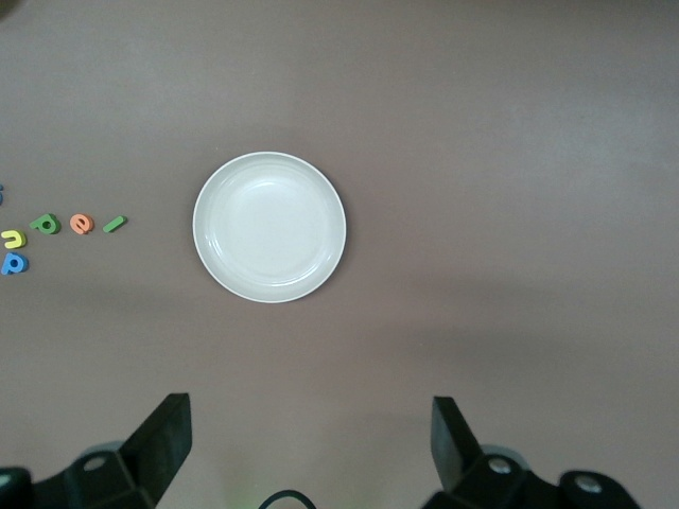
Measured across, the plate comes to 19.8 cm.
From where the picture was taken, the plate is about 55.2 cm away.
